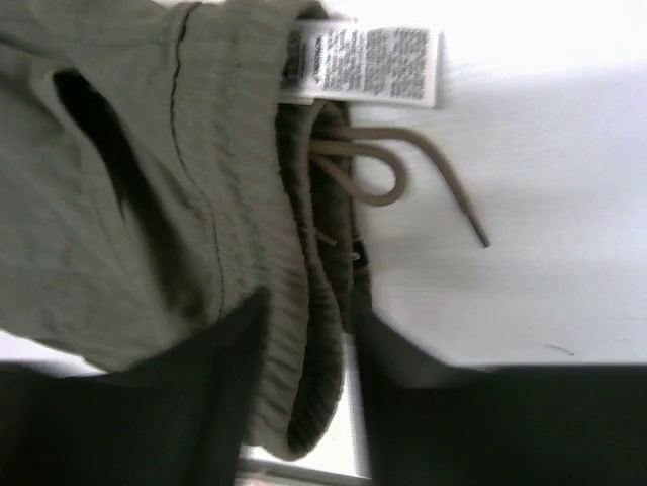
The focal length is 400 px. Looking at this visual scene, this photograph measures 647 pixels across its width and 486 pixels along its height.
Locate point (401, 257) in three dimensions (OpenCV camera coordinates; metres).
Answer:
(0.041, 0.004, 0.207)

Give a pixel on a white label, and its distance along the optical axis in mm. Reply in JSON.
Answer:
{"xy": [364, 63], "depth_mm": 153}

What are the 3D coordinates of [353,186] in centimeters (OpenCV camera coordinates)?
(1.3, -2.8, 17.8)

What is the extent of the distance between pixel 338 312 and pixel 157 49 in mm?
130

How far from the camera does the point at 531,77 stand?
0.497 ft

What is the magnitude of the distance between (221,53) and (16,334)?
27.5 centimetres

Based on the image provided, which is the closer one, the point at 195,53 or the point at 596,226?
the point at 195,53

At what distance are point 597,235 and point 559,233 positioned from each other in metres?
0.01

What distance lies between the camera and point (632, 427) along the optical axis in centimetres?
3.0

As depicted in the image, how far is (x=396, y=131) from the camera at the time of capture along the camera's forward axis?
0.17m

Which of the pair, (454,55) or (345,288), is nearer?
(454,55)

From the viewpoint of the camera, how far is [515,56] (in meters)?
0.15

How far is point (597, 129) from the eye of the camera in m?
0.15

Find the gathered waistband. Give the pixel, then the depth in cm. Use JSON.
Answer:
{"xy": [298, 305], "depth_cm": 16.6}

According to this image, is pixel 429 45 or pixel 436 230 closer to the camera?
pixel 429 45

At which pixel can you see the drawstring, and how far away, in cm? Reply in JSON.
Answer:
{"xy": [404, 172], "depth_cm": 18.1}

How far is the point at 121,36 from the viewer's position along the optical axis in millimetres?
151

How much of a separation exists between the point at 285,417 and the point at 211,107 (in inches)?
4.94

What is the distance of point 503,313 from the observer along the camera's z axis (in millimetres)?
207

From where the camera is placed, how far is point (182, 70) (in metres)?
0.14
